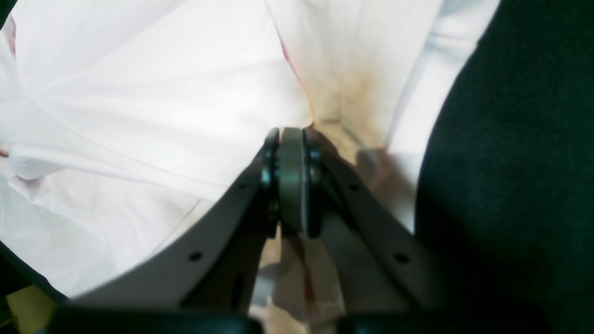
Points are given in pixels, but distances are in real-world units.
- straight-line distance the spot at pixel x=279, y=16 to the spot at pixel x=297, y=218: 89 mm
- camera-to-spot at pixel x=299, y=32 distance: 112 mm
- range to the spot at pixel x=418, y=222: 111 mm
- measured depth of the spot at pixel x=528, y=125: 90 mm
